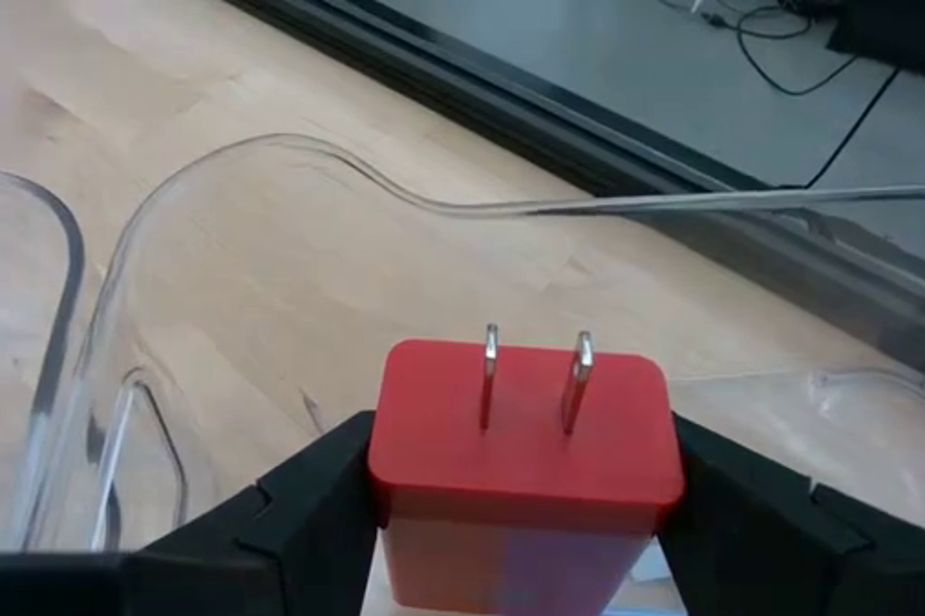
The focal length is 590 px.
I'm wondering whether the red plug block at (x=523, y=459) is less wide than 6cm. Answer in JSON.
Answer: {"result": true}
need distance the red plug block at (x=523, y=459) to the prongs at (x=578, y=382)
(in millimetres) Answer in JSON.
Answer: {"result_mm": 13}
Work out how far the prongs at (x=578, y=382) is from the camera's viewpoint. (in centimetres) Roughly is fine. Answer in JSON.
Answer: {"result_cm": 8}
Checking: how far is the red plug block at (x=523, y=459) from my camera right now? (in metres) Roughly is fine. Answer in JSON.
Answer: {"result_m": 0.08}
